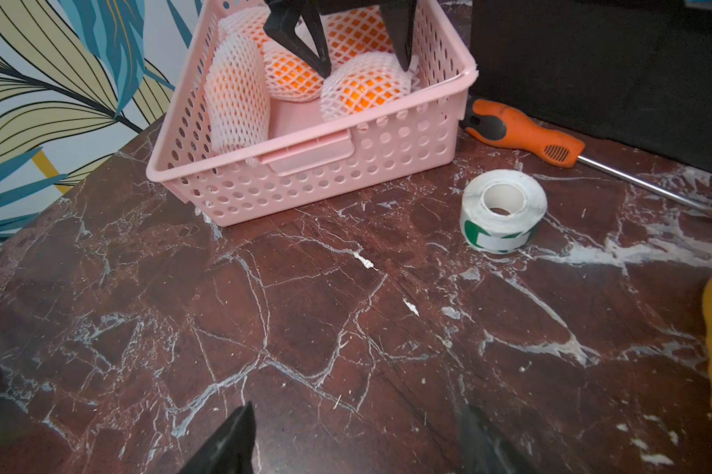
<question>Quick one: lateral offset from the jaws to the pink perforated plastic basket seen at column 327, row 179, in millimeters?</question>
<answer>Something like 25 millimeters left.</answer>
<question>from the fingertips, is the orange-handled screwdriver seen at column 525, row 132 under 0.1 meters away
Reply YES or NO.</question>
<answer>NO</answer>
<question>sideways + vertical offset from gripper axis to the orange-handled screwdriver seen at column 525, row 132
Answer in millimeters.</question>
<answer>It's 138 millimeters right and 66 millimeters up in the gripper's frame.</answer>
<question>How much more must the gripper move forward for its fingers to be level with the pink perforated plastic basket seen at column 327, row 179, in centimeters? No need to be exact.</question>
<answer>19 centimeters or so.</answer>
